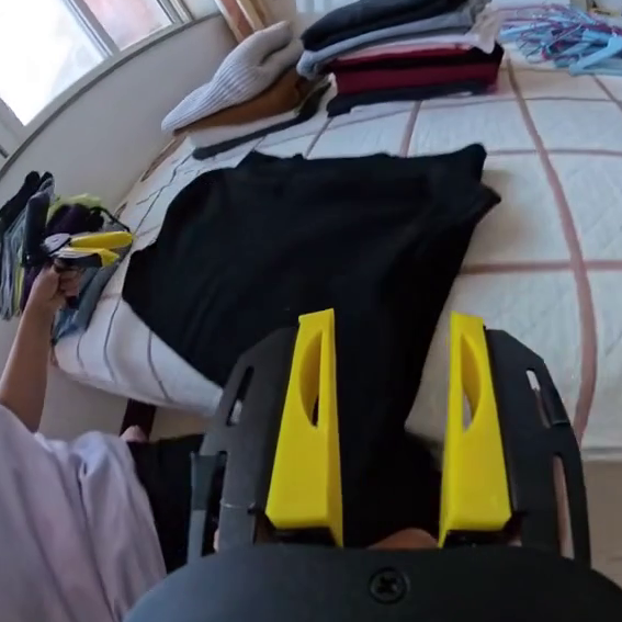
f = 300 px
In terms of distance to the camera, which is greater: the spot at column 169, row 425 or the spot at column 204, row 300?
A. the spot at column 169, row 425
B. the spot at column 204, row 300

A.

Measure how far the spot at column 204, row 300 and the spot at column 273, row 170 are from each other.
A. 15.1 in
B. 9.3 in

B.

Tell me if the spot at column 273, row 170 is beyond 10 in from the camera.
A. Yes
B. No

A.

the depth at the spot at column 592, row 321?
A. 6.8 in
B. 20.4 in
C. 11.8 in

A.

